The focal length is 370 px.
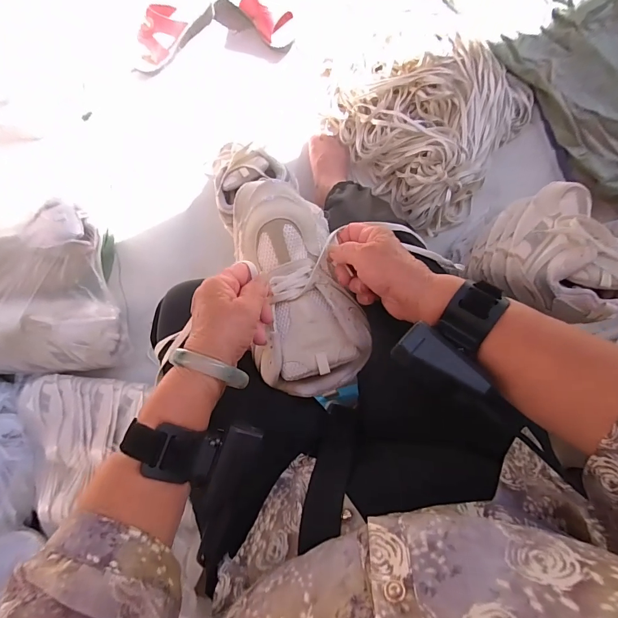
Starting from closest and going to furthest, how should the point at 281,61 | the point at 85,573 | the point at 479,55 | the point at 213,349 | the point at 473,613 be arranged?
1. the point at 473,613
2. the point at 85,573
3. the point at 213,349
4. the point at 479,55
5. the point at 281,61

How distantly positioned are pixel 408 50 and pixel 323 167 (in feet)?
0.965

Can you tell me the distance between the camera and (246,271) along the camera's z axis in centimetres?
34.0

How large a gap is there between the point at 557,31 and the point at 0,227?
1.179 m

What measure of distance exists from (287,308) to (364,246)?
0.337 ft

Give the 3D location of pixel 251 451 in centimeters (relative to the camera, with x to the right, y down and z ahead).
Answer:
(-5.7, 14.1, 36.3)

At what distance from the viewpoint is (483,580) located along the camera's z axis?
0.180 meters

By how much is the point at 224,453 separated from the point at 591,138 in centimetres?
90.5

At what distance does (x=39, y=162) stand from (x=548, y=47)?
3.716 ft

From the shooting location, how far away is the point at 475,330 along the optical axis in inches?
10.89

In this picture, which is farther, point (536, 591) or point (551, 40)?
point (551, 40)

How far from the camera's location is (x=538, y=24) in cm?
77.4

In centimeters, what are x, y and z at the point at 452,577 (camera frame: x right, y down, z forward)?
(7.3, 13.6, 18.5)

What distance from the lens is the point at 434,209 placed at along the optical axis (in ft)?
2.354

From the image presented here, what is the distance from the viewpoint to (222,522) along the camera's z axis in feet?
1.093

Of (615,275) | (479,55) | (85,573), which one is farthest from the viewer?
(479,55)

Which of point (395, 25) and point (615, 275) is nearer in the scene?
point (615, 275)

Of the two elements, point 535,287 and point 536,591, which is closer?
point 536,591

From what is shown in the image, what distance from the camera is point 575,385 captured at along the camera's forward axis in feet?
0.787

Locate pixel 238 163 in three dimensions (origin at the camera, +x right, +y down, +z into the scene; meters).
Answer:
(-0.113, -0.231, 0.580)

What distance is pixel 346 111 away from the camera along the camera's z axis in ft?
2.587

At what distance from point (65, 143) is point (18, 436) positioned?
0.659m

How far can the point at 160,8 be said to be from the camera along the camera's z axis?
826 mm
